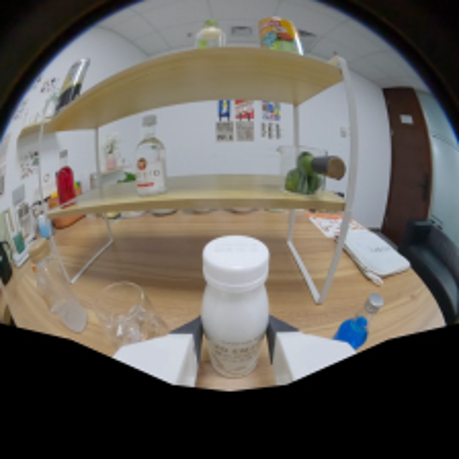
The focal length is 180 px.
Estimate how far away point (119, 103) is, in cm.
19.6
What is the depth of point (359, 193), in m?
1.957
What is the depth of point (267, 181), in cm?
26.8
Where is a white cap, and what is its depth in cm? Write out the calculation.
Position in the image: (232, 263)
Edge pixels: (203, 263), (267, 263)
Apparent size = 267 - 203 = 64 px
Actual size ≈ 3.3 cm
Depth = focal length * actual size / apparent size = 180 * 3.3 / 64 = 9.3 cm
